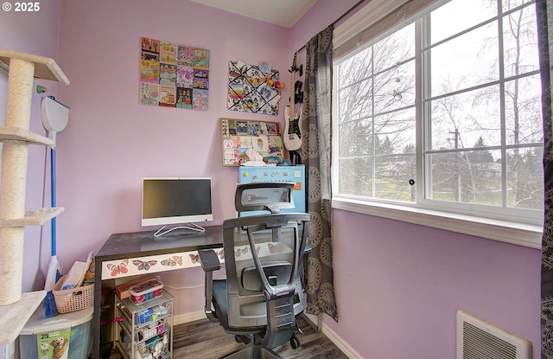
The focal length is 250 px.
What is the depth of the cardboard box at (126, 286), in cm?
176.3
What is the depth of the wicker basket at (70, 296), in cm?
144.6
